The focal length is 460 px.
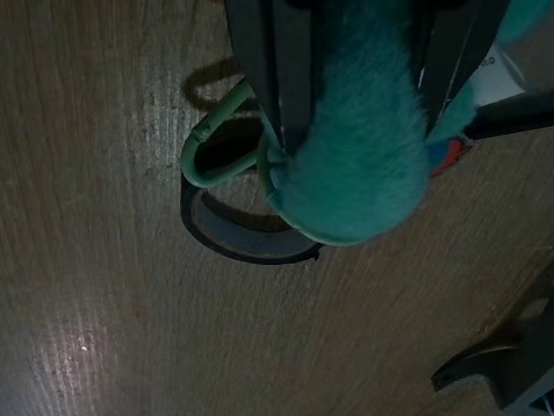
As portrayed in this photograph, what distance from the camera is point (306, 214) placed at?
107mm

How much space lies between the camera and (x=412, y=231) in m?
0.21

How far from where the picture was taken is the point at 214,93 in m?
0.15

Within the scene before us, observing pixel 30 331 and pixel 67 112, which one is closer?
pixel 67 112

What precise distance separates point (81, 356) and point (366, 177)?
22.6cm

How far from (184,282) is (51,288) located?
5.9 cm

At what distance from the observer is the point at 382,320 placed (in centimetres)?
25.9

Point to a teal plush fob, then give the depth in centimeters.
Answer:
(350, 146), 8.4 centimeters

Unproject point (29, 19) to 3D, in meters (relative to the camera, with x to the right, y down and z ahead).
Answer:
(-0.068, -0.052, 0.131)

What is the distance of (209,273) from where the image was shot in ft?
0.71

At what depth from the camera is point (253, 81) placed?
0.244ft

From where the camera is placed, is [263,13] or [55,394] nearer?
[263,13]

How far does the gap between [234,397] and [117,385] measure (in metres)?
0.07

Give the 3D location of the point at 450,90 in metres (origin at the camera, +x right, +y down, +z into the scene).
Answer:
(0.030, -0.020, 0.077)

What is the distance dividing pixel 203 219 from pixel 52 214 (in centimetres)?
5.8

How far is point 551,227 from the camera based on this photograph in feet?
0.71

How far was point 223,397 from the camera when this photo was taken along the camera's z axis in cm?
30.7

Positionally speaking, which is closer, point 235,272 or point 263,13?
point 263,13

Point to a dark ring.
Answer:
[244, 234]
